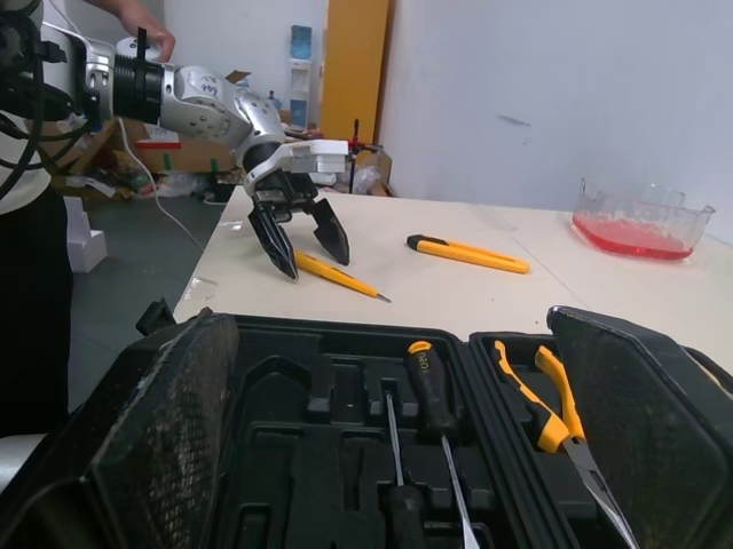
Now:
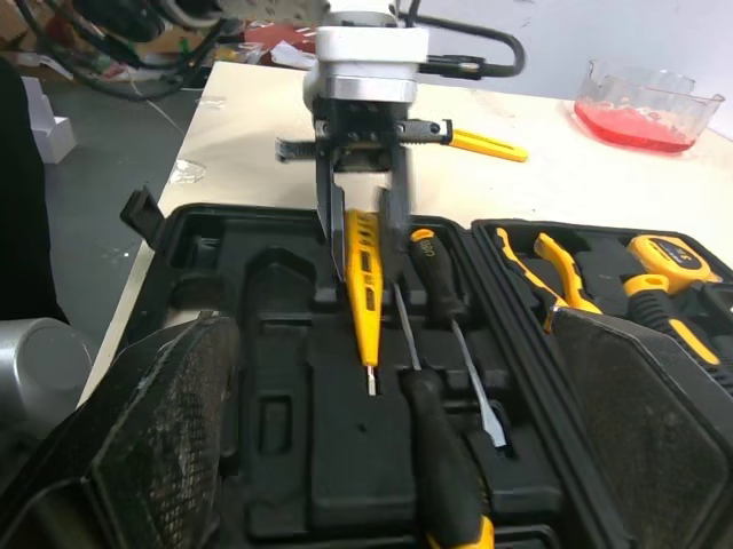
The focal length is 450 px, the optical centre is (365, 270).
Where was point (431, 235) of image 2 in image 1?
[428, 347]
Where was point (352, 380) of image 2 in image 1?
[331, 493]
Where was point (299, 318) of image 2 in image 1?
[291, 427]
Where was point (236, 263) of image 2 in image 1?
[236, 370]
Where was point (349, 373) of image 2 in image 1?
[330, 485]
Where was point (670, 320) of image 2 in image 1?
hidden
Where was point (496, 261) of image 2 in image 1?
[490, 374]
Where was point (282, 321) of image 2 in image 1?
[273, 430]
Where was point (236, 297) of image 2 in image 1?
[231, 404]
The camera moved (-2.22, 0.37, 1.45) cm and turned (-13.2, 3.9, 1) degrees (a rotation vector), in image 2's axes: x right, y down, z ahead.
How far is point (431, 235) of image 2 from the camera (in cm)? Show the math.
Match in image 1: (428, 347)
Lens distortion: small
Corrected for the turn = (428, 347) rotated by (13.2, -3.9, -1) degrees = (397, 242)
Parallax in x = 397 - 431 = -34 px
Pixels from centre = 397 - 365 = 32 px
Depth = (focal length · move right - pixels from centre · move ahead) / parallax = (450 · (-2.22) - 32 · 1.45) / (-34) = (-999 - 46.4) / (-34) = -1045.4 / (-34) = 30.7 cm
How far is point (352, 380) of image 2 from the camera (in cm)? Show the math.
Match in image 1: (331, 493)
Lens distortion: small
Corrected for the turn = (331, 493) rotated by (13.2, -3.9, -1) degrees = (307, 377)
Parallax in x = 307 - 352 = -45 px
Pixels from centre = 307 - 365 = -58 px
Depth = (focal length · move right - pixels from centre · move ahead) / parallax = (450 · (-2.22) - (-58) · 1.45) / (-45) = (-999 - (-84.1)) / (-45) = -914.9 / (-45) = 20.3 cm
